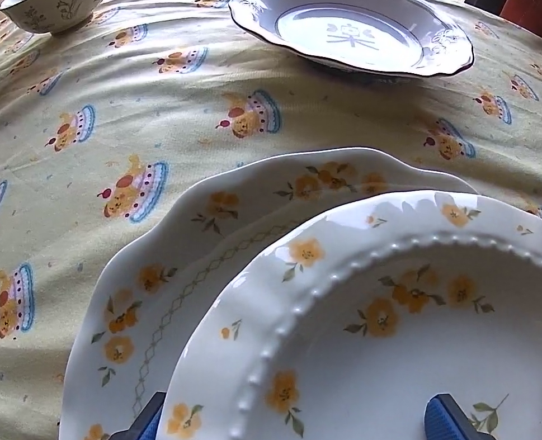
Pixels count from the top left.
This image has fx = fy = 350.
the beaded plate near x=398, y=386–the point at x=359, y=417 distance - 1.7 centimetres
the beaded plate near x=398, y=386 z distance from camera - 9.7 centimetres
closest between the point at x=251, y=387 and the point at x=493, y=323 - The point at x=251, y=387
